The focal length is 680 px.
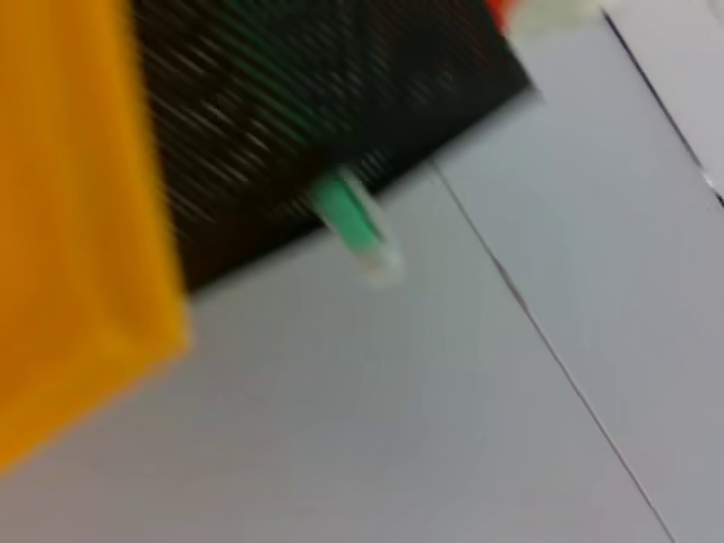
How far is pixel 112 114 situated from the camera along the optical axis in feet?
0.31

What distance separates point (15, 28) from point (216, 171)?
0.04m

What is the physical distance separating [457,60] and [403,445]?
306mm

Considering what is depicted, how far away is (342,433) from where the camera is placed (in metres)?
0.39

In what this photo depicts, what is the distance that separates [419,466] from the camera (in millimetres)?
412

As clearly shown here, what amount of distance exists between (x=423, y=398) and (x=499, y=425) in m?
0.07

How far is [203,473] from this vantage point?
0.34 metres

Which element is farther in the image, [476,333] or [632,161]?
[632,161]

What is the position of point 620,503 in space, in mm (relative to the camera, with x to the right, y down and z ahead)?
(186, 172, 513)

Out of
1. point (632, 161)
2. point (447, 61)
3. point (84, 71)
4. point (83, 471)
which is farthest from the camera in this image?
point (632, 161)

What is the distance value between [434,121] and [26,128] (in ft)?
0.23

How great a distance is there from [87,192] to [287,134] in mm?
36

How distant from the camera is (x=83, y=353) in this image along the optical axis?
0.11m

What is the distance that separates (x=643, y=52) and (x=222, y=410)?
65.5 centimetres

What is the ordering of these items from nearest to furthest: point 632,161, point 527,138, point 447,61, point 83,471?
point 447,61, point 83,471, point 527,138, point 632,161

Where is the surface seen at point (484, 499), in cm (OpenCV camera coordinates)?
(7.3, 14.3, 43.6)

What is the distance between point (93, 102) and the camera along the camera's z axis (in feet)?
0.31

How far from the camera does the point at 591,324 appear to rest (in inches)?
22.16

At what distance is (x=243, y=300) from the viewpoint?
37.8cm

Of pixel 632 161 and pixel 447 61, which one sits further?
pixel 632 161

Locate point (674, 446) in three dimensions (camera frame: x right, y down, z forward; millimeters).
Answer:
(255, 145, 579)

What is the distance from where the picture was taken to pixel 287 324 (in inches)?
15.35

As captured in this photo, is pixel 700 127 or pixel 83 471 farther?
pixel 700 127
